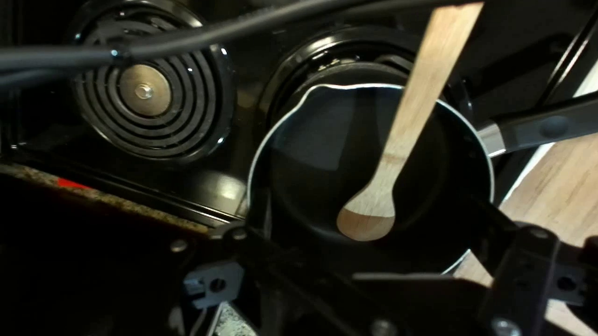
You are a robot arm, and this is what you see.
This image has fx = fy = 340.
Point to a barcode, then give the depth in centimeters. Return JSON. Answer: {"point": null, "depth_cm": null}
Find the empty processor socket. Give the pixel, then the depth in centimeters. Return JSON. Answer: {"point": null, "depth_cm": null}
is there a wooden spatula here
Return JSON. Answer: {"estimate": true}
